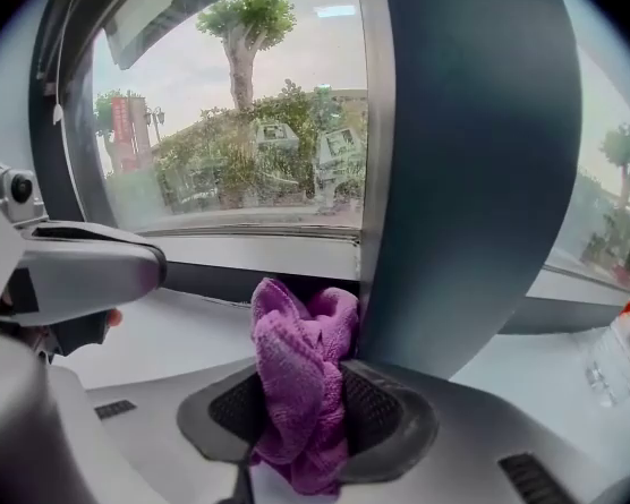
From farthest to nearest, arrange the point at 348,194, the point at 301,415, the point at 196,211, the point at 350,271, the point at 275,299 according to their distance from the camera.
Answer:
1. the point at 196,211
2. the point at 348,194
3. the point at 350,271
4. the point at 275,299
5. the point at 301,415

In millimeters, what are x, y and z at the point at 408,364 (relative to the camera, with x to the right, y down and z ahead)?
(54, 62, 79)

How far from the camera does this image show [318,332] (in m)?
0.08

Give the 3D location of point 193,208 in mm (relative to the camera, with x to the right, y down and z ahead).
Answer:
(-192, -72, 237)

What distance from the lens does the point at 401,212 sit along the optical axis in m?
0.05

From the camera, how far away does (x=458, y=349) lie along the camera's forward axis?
6.6 centimetres

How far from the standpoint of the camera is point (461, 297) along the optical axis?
0.179 feet

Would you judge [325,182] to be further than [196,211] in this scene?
No

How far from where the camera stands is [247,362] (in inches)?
2.89

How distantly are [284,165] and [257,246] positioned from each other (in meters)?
0.09

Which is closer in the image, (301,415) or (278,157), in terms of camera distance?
(301,415)

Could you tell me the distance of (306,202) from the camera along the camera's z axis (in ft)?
0.63

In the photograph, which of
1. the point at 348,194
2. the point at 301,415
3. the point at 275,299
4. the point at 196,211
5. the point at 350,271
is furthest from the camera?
the point at 196,211

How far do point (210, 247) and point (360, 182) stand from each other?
0.580 feet

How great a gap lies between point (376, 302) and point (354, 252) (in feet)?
0.29

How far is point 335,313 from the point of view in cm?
9.8

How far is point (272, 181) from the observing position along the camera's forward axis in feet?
0.63

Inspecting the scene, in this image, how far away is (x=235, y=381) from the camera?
0.06 m

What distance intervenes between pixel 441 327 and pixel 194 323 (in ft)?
0.65

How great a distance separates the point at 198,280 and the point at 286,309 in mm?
136

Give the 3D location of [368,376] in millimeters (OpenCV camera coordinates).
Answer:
(25, 57, 65)

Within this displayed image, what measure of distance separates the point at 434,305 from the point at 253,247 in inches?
6.22

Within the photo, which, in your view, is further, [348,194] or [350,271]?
[348,194]
